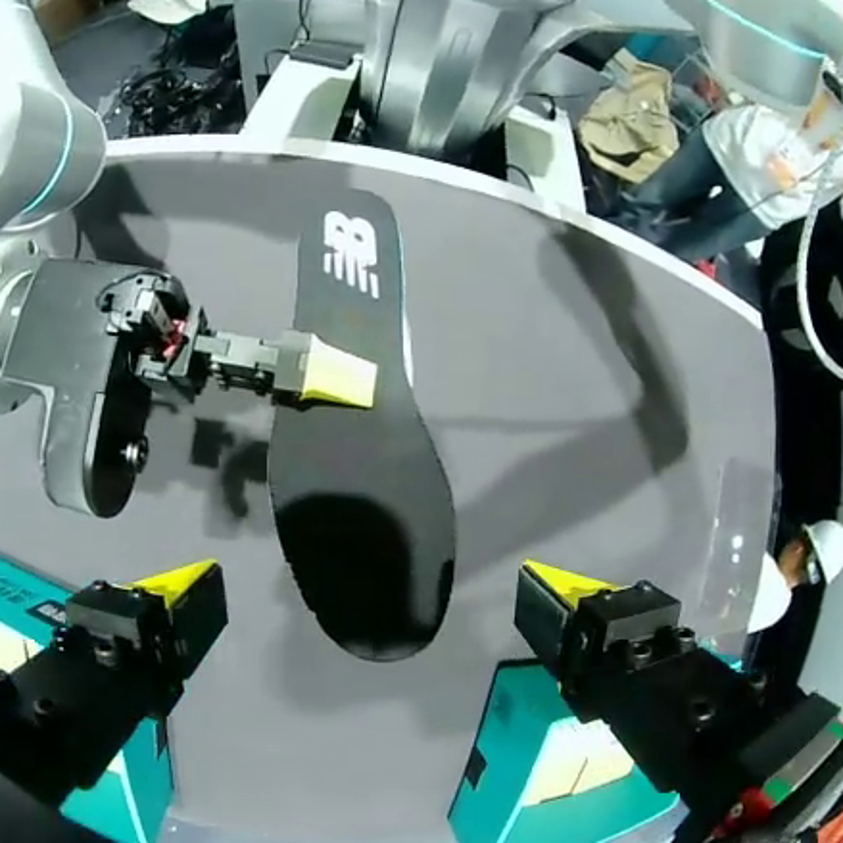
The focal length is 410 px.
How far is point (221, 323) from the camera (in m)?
0.419
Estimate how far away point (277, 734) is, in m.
0.365
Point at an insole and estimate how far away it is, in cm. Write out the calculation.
Location: (361, 502)
Edge pixels: (271, 445), (418, 415)
Apparent size = √((418 - 271)² + (445 - 415)²) = 150 px
Physical size ≈ 7.3 cm
Depth = focal length · physical size / apparent size = 410 · 7.3 / 150 = 20.0 cm
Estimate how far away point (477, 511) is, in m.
0.441
